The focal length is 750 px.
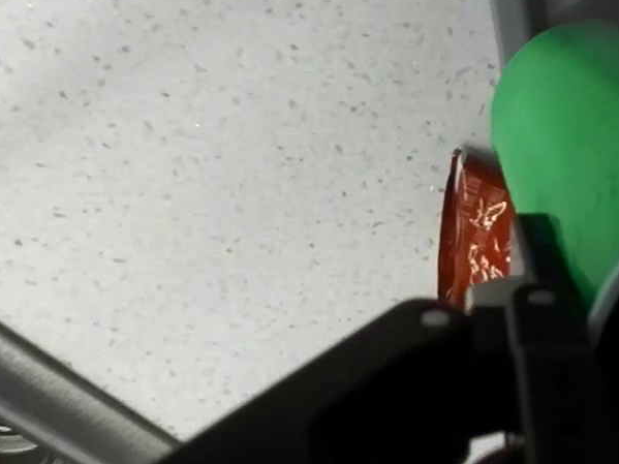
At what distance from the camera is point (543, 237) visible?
146 mm

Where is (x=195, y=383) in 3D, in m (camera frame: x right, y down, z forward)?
(-0.049, 0.067, 0.352)

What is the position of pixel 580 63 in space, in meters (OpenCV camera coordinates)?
(0.068, -0.042, 0.181)

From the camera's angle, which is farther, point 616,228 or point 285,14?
point 285,14

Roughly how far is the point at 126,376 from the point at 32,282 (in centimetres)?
6.0

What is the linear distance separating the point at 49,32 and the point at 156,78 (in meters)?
0.037

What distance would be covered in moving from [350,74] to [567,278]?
0.156 meters

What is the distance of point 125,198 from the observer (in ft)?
0.983

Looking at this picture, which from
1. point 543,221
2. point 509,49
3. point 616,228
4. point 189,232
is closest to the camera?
point 616,228

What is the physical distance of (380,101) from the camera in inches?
10.73

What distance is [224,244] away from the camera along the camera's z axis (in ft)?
1.016

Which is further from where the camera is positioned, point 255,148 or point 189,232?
point 189,232

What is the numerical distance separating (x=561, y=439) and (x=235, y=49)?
0.207 metres

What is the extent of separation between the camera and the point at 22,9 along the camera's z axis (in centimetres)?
26.1

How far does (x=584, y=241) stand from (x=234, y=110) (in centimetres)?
16.9

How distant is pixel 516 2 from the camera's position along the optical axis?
0.234 meters

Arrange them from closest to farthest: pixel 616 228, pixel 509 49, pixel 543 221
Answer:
pixel 616 228 → pixel 543 221 → pixel 509 49

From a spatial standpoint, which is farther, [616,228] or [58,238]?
[58,238]

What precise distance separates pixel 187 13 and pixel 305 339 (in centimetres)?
14.9

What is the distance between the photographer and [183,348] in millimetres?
341

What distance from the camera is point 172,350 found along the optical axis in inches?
13.45

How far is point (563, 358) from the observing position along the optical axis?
3.88 inches

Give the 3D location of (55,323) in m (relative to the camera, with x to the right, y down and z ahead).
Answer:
(-0.104, 0.038, 0.334)
